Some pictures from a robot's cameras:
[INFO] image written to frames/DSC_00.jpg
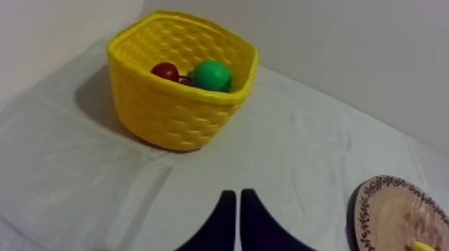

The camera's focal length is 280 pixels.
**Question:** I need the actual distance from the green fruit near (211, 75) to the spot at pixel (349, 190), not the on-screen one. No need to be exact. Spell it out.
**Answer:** Two hundred eighty-three millimetres

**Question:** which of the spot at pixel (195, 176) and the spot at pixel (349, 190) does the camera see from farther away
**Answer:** The spot at pixel (349, 190)

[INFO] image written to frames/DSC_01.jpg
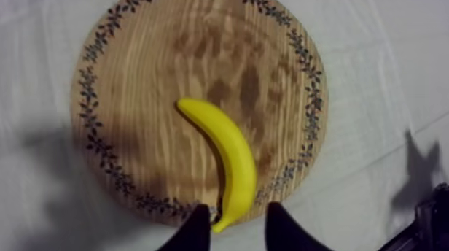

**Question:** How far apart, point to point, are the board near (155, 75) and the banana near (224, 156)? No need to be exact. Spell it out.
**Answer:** One hundred thirty-one millimetres

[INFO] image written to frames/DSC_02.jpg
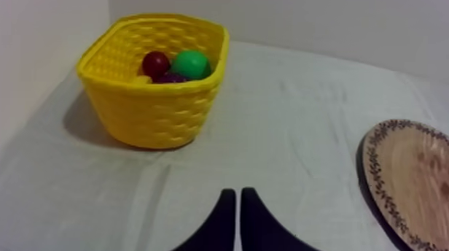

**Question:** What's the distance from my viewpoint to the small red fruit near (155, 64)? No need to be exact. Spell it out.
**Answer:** Four hundred fifty millimetres

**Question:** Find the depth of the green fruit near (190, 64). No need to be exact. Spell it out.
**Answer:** Four hundred twenty millimetres

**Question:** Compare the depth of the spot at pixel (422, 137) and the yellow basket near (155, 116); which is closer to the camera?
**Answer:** The yellow basket near (155, 116)

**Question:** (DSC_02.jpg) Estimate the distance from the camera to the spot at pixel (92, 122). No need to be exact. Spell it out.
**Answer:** Three hundred ninety-seven millimetres

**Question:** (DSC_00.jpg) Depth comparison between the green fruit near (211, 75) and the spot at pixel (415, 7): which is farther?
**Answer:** The spot at pixel (415, 7)

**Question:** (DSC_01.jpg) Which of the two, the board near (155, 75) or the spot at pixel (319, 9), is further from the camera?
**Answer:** The spot at pixel (319, 9)

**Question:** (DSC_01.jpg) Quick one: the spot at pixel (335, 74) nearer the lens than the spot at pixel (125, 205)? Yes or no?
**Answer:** No

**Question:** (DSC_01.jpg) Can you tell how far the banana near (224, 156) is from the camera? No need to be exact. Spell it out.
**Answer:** Three hundred thirty-seven millimetres

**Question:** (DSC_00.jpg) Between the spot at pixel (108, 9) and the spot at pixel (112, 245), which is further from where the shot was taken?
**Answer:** The spot at pixel (108, 9)

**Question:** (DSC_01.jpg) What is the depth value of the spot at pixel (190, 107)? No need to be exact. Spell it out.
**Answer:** Three hundred thirty-six millimetres

